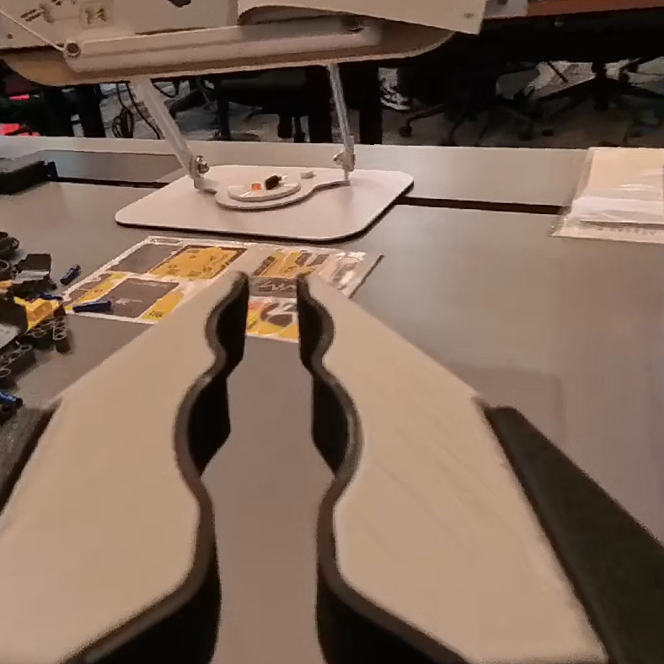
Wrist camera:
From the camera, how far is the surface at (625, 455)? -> 27 cm
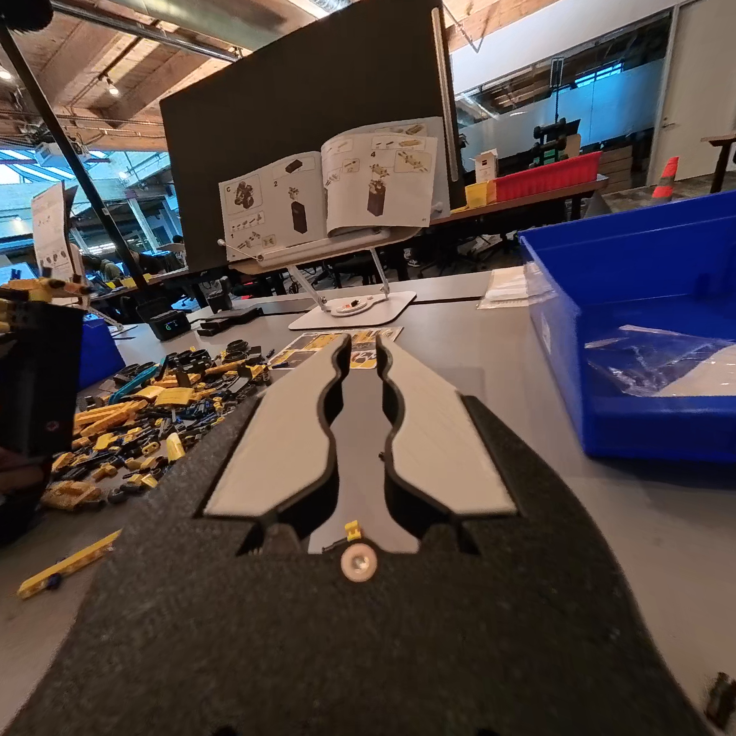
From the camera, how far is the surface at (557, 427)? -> 23 cm
